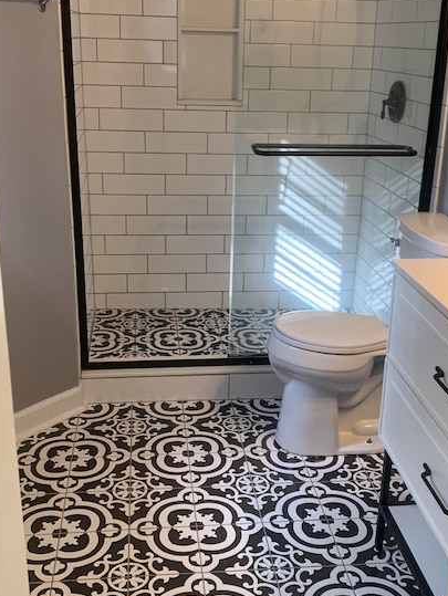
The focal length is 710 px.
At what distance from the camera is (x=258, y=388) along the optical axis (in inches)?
120

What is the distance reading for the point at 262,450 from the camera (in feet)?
8.73

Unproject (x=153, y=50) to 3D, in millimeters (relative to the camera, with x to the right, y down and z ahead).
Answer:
(-333, -1170, 3341)

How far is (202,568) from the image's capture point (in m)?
2.06

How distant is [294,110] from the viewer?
112 inches

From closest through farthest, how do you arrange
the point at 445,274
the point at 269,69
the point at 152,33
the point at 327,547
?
the point at 445,274
the point at 327,547
the point at 269,69
the point at 152,33

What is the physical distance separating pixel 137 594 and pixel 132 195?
206 cm

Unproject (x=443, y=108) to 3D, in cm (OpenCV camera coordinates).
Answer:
(82, -71, 263)

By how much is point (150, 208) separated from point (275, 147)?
3.06ft

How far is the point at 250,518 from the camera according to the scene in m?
2.29

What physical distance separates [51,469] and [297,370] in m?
0.93

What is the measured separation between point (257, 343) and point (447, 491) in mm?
1589

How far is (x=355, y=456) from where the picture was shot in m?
2.63

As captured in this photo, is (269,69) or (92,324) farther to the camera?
(92,324)

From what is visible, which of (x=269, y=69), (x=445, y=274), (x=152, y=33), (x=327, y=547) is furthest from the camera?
(x=152, y=33)

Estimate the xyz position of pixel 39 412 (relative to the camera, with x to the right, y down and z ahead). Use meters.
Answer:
(-0.71, 0.44, 2.76)

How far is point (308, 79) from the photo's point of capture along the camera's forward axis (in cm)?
284

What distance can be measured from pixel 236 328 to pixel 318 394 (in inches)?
26.5

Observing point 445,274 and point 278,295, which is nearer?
point 445,274

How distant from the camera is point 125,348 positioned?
3181 millimetres

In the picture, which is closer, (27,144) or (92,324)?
(27,144)

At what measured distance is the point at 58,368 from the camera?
280 centimetres

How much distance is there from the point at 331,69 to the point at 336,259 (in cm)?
80
